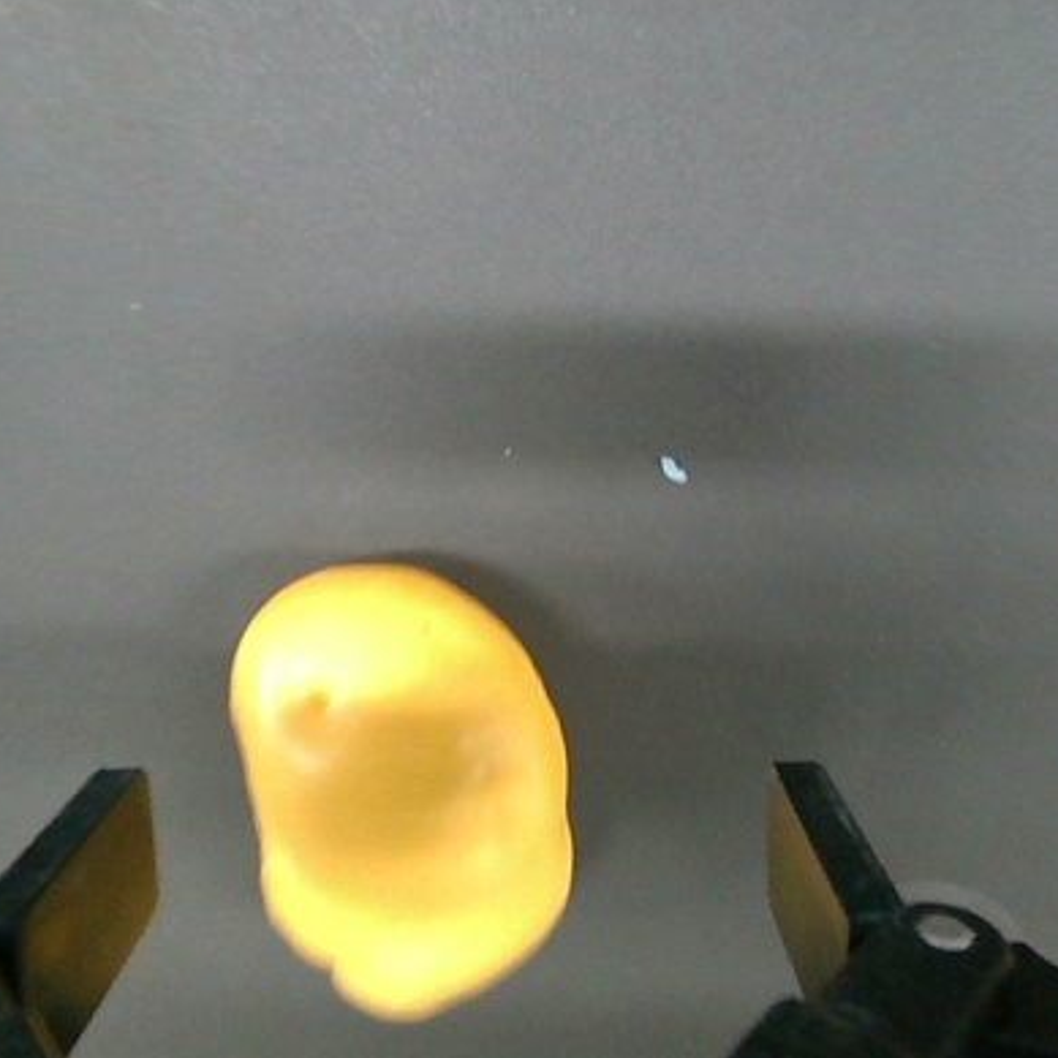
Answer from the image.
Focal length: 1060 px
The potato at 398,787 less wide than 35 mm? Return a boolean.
false
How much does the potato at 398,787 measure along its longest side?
Maybe 95 mm.
